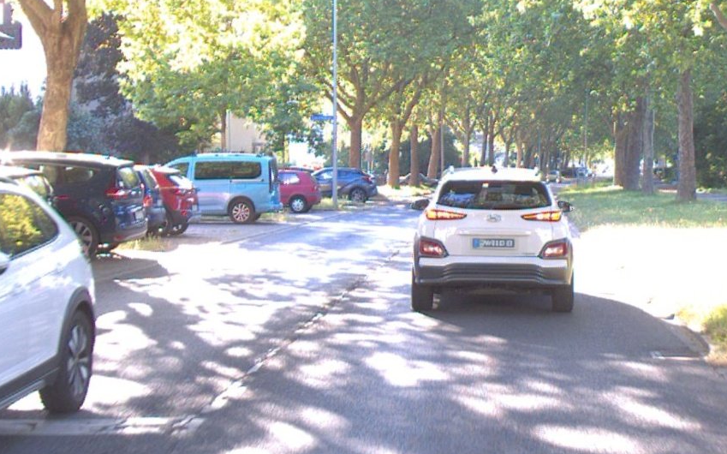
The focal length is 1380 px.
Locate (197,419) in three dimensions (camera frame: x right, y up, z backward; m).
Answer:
(-1.03, -1.14, -8.87)

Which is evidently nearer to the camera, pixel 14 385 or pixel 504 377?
pixel 14 385

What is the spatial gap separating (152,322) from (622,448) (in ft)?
25.4

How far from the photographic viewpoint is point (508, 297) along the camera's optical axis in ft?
50.0

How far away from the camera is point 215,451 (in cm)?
781

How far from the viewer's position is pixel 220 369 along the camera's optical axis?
11092 mm

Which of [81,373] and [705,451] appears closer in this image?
[705,451]

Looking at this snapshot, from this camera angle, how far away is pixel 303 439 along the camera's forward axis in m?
8.03

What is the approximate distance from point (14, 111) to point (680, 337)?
162 ft

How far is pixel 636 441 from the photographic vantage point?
793 centimetres

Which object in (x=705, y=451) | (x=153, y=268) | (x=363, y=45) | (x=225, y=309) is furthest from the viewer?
(x=363, y=45)

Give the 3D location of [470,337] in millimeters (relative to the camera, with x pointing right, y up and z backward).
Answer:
(997, -985, -12901)

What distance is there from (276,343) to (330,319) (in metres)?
2.14

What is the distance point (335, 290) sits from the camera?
18.2 metres

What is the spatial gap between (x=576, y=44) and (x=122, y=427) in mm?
42689

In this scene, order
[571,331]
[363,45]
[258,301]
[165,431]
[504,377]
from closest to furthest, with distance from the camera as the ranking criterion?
[165,431], [504,377], [571,331], [258,301], [363,45]

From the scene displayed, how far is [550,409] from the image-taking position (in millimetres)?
8969

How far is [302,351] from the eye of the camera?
1205 cm

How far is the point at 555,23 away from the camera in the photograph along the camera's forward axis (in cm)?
4194

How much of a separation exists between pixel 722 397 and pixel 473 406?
5.68 feet

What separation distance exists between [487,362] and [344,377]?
4.36 ft

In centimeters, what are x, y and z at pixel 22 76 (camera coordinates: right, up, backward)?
(-1480, 629, -6198)

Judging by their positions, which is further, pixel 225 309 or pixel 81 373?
pixel 225 309
